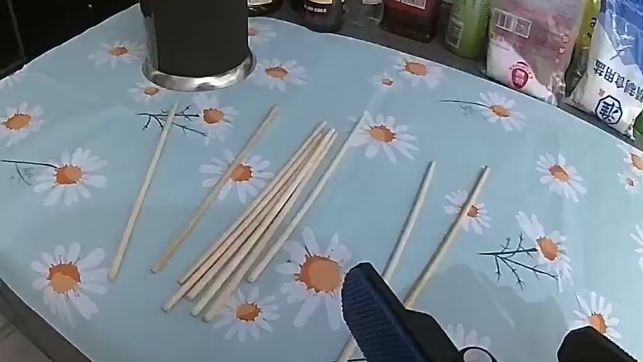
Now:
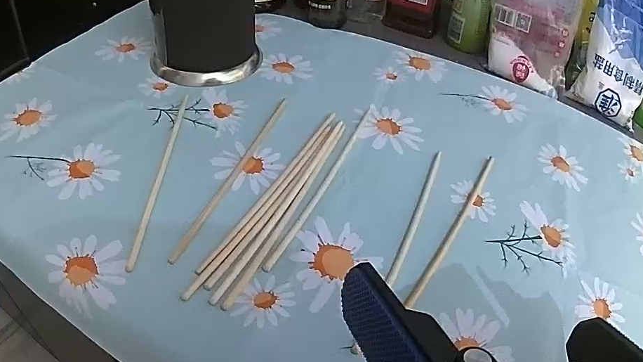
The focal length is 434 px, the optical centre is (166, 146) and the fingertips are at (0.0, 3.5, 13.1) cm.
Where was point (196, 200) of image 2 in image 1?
[182, 208]
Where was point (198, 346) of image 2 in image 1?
[178, 358]
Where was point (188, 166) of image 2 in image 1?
[175, 172]
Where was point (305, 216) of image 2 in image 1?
[292, 226]
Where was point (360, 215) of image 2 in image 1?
[350, 226]
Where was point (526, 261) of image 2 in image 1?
[521, 275]
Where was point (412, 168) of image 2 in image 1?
[405, 177]
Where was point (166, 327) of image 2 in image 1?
[147, 338]
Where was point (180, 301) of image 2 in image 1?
[161, 312]
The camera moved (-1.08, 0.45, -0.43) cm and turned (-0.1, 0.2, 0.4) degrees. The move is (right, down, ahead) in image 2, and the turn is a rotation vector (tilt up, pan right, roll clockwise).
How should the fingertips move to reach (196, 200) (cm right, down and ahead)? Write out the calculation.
In image 1: (182, 208)
Lens distortion: small
With the camera's turn undone = (182, 208) rotated by (0.1, -0.2, -0.4) degrees = (181, 207)
Parallax in x = 181 − 196 = -15 px
Pixels from centre = 181 − 166 = 15 px
Depth = (focal length × move right − pixels from centre × move ahead) ÷ parallax = (434 × (-1.08) − 15 × (-0.43)) ÷ (-15) = (-468.72 − (-6.45)) ÷ (-15) = -462.27 ÷ (-15) = 30.8 cm
Right of the camera = (x − centre x) × depth ÷ focal length = (196 − 166) × 30.8 ÷ 434 = 2.1 cm
Down from the camera = (y − centre y) × depth ÷ focal length = (200 − 146) × 30.8 ÷ 434 = 3.8 cm
Offset = (right, down, depth) − fingertips = (2.1, 3.8, 30.8) − (0.0, 3.5, 13.1) = (2.1, 0.3, 17.7) cm
Between the fingers? no
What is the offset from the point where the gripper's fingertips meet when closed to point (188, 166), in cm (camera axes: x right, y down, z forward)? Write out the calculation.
In image 1: (175, 172)
Lens distortion: small
With the camera's turn undone = (175, 172) rotated by (0.1, -0.2, -0.4) degrees = (174, 171)
Parallax in x = 174 − 188 = -14 px
Pixels from centre = 174 − 166 = 8 px
Depth = (focal length × move right − pixels from centre × move ahead) ÷ parallax = (434 × (-1.08) − 8 × (-0.43)) ÷ (-14) = (-468.72 − (-3.44)) ÷ (-14) = -465.28 ÷ (-14) = 33.2 cm
Right of the camera = (x − centre x) × depth ÷ focal length = (188 − 166) × 33.2 ÷ 434 = 1.7 cm
Down from the camera = (y − centre y) × depth ÷ focal length = (166 − 146) × 33.2 ÷ 434 = 1.5 cm
Offset = (right, down, depth) − fingertips = (1.7, 1.5, 33.2) − (0.0, 3.5, 13.1) = (1.7, -2.0, 20.1) cm
Between the fingers? no
